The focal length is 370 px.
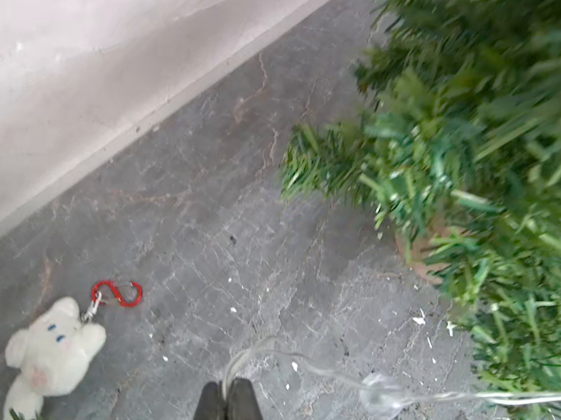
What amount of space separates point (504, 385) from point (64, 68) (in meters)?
0.418

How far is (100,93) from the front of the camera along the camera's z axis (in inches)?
15.73

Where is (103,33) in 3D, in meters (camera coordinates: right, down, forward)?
(-0.185, -0.172, 0.359)

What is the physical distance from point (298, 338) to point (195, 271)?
11.3 cm

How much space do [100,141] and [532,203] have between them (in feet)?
1.406

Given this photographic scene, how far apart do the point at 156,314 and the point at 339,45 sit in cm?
37.4

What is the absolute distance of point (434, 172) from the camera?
0.152m

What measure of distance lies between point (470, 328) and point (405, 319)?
0.166 m

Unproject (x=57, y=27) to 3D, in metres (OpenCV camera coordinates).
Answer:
(-0.213, -0.163, 0.323)

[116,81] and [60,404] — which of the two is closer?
[60,404]

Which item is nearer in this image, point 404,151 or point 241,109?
point 404,151

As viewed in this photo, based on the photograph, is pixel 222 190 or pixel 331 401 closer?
pixel 331 401

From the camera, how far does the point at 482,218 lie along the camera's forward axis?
15.6 cm

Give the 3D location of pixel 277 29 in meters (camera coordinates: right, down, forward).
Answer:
(-0.007, -0.230, 0.502)

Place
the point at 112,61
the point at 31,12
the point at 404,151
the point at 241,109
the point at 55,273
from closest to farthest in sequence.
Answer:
the point at 404,151 < the point at 31,12 < the point at 55,273 < the point at 112,61 < the point at 241,109

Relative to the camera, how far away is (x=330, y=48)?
0.483 meters

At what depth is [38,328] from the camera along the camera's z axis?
304 mm

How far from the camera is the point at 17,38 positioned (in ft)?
0.998

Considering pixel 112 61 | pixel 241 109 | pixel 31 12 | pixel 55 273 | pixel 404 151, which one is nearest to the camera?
pixel 404 151

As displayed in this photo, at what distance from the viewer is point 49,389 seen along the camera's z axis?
0.944ft

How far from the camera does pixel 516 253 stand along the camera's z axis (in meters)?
0.155

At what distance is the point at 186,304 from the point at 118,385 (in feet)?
0.287

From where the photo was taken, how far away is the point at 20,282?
358 mm
